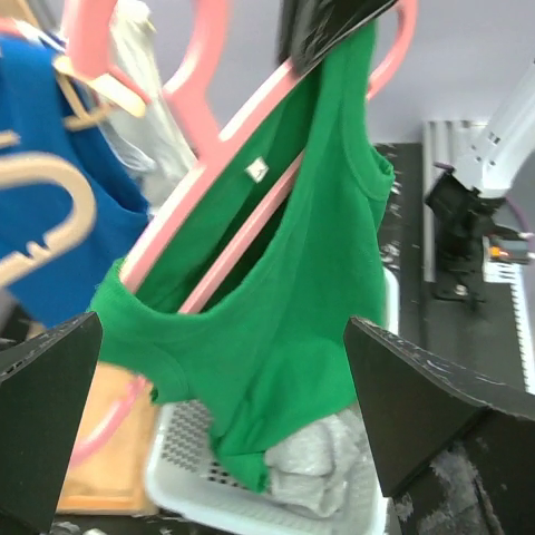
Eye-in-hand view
Input: State the lateral offset of the blue towel at pixel <10, 91> with respect to the gripper tips. Answer in centimetres. Number only. Use signs: + is right.
Output: -19.2
Input: What is the forward (approach-axis) distance from the jaw tips to the blue towel at pixel <10, 91> (centimetres)? Number only.
Output: 28.6
